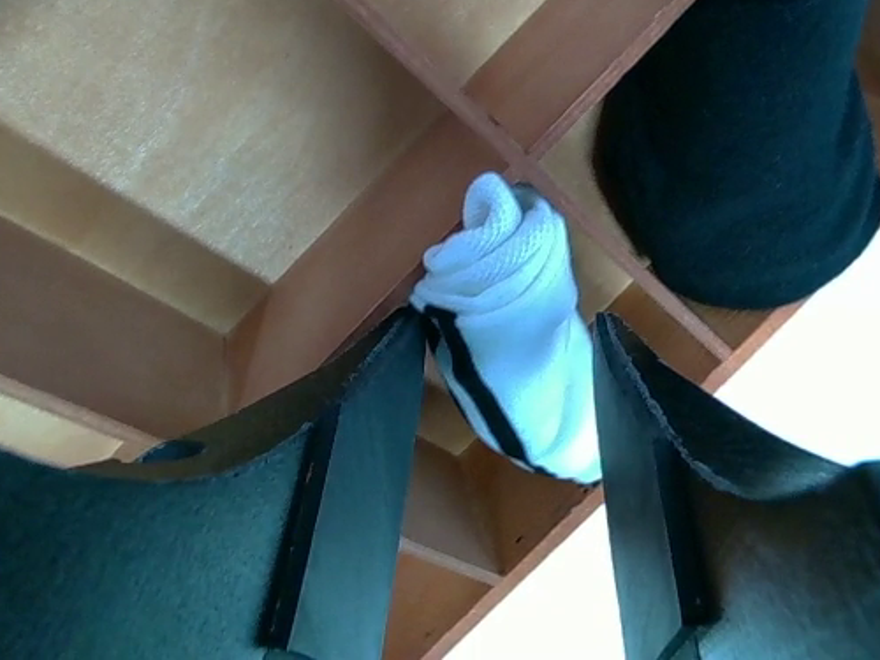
### If I drew a straight line from the wooden tray at (242,110) to the white sock at (498,294), how long would it be? Give it in cm. A rough figure will do. Just the number.
7

### What's the actual width across the white sock? Give it in cm. A rough figure will do. Just the number.
3

